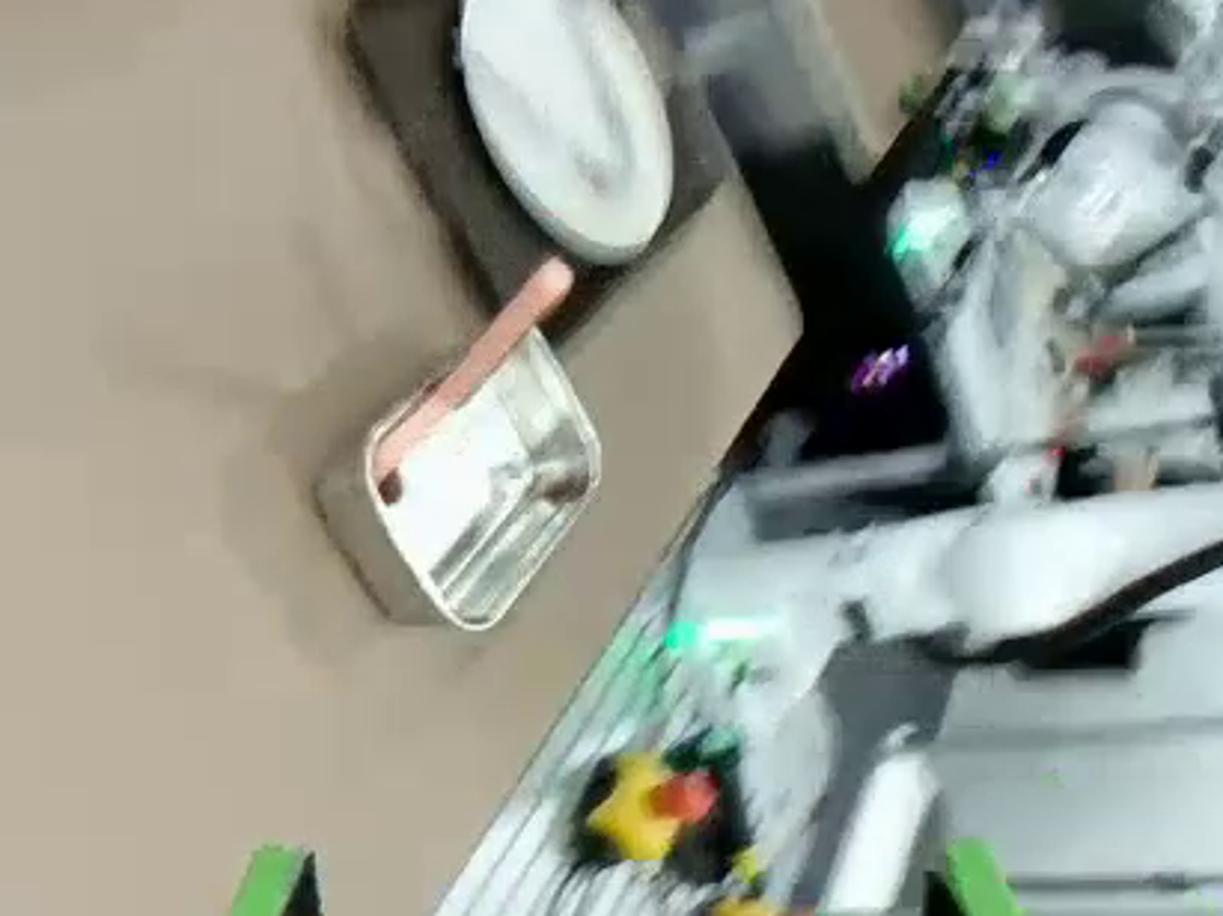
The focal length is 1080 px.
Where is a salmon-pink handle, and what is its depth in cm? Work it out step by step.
Location: (549, 284)
Edges: (375, 482), (563, 262)
Apparent size = sqrt((563 - 375)^2 + (482 - 262)^2) = 289 px
Physical size: about 14.8 cm
Distance from the camera = focal length * physical size / apparent size = 1080 * 14.8 / 289 = 55.3 cm
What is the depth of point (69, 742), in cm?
43.8
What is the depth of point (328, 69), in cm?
61.8
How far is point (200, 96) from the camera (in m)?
0.53
